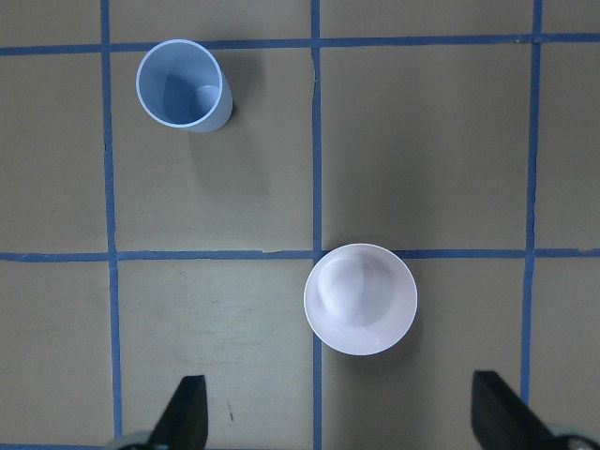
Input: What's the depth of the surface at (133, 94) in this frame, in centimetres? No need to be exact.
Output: roughly 50 centimetres
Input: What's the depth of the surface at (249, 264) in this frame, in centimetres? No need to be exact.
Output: roughly 51 centimetres
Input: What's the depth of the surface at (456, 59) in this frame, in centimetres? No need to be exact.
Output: roughly 49 centimetres
